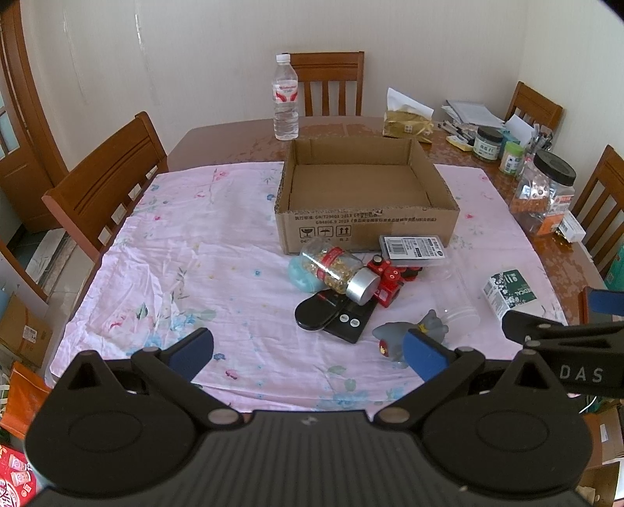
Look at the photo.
Does the point at column 203, row 307 lie farther from the camera than the point at column 217, row 192?
A. No B. Yes
Answer: A.
If I'm looking through this camera, how far away is the point at column 319, row 295?
A. 343 mm B. 218 mm
Answer: A.
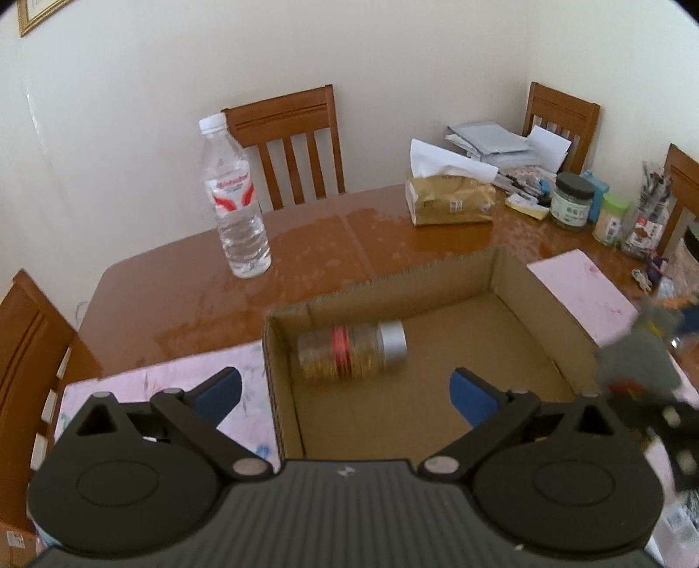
Does the point at column 229, row 177 lie farther from the camera than the point at column 283, row 123?
A. Yes B. No
Answer: B.
If I'm looking through this camera, how far away is the point at column 582, row 183?
A. 671 mm B. 244 mm C. 147 mm D. 404 mm
Answer: D.
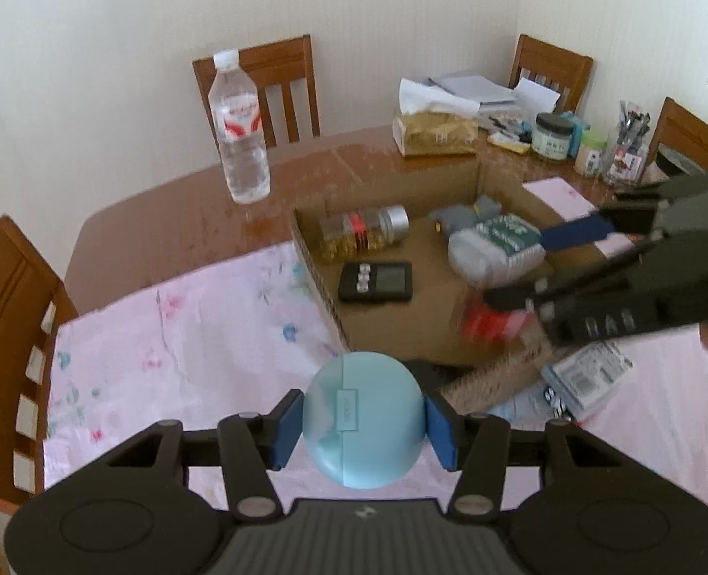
Does the point at column 161, row 312 lie farther from the camera than the point at column 405, row 489?
A. No B. Yes
Answer: B.
If I'm looking through this camera, how far away is the point at column 107, row 303?
A. 389 mm B. 192 mm C. 47 mm D. 95 mm
Answer: A.
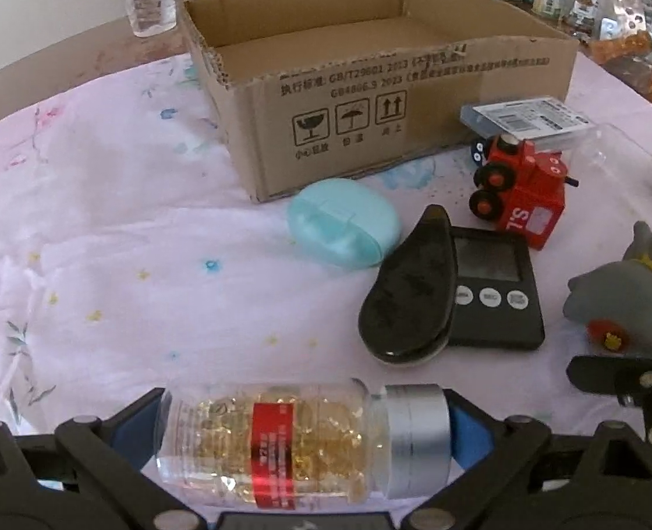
Does the point at column 453, row 249 lie farther from the camera than the point at column 482, row 135?
A. Yes B. No
Answer: B.
If I'm looking through this camera, how far away is the point at column 286, row 228?
A. 230 mm B. 340 mm
Answer: A.
